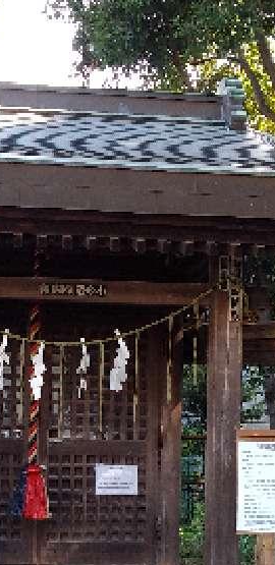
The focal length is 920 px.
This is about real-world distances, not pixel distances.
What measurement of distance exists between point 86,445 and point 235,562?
2.46m

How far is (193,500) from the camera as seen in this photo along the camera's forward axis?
1681 centimetres

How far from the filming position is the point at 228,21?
46.3 feet

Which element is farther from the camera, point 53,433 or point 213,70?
point 213,70

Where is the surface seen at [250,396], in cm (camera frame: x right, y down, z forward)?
(270, 275, 2215)

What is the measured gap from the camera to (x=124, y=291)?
24.6ft

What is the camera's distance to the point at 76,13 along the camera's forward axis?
55.7ft

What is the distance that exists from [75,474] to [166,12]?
28.8 feet

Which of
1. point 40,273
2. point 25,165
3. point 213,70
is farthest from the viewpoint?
point 213,70

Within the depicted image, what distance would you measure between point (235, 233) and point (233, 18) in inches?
325

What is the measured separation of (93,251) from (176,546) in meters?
3.08

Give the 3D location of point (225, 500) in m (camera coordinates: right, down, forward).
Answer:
(0.66, 1.62, 6.79)

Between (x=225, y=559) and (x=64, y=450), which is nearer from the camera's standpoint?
(x=225, y=559)

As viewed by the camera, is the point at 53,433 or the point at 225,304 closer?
the point at 225,304

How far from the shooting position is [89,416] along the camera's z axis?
8941 mm

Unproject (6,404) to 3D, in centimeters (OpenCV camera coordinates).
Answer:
(-127, 118, 881)

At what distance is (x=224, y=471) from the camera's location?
682 centimetres

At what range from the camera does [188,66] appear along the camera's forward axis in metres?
17.7

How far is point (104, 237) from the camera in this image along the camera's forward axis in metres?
6.56

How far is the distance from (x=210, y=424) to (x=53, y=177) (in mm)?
2203

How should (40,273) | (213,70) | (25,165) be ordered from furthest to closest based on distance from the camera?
(213,70) > (40,273) > (25,165)

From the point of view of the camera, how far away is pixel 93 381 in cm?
899

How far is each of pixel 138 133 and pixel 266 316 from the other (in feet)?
6.95
